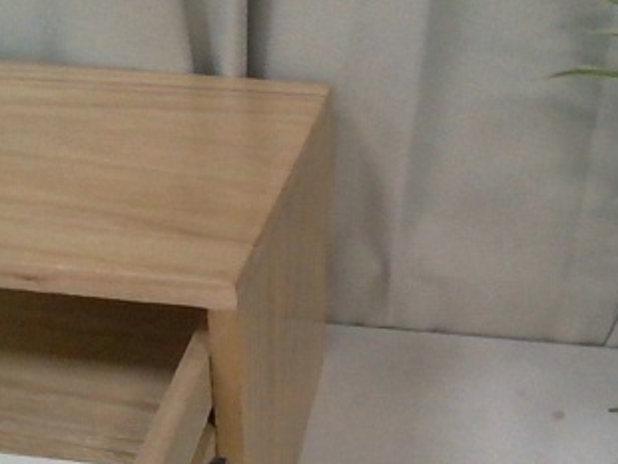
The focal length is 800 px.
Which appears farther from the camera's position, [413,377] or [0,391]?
[413,377]

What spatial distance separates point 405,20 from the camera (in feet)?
1.705

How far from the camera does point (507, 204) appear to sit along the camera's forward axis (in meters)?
0.576

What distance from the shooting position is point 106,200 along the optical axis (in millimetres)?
355

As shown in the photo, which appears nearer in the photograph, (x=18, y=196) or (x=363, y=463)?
(x=18, y=196)

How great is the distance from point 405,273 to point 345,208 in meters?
0.074

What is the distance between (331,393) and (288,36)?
249 millimetres

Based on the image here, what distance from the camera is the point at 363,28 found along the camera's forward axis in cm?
52.7

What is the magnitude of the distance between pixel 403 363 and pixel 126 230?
0.327 m

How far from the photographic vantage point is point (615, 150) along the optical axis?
1.783ft

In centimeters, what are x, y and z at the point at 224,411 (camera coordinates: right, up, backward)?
(-3.4, -7.2, -31.4)

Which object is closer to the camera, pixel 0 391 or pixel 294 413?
pixel 0 391

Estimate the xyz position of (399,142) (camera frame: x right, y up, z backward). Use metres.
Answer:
(0.064, 0.062, -0.561)

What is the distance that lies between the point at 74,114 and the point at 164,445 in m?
0.265

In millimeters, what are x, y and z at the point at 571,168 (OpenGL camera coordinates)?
(184, 45, -556)

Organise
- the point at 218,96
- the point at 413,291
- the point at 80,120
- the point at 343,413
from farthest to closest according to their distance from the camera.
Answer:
the point at 413,291 → the point at 343,413 → the point at 218,96 → the point at 80,120

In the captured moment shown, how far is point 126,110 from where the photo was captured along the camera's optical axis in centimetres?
47.2

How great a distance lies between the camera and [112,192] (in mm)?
365

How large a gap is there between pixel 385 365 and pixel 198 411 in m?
0.326

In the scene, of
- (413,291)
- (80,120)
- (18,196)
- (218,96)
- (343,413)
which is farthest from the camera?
(413,291)

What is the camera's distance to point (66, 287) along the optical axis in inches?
11.83

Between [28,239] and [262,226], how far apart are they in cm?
9.3

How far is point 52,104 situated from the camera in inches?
18.87
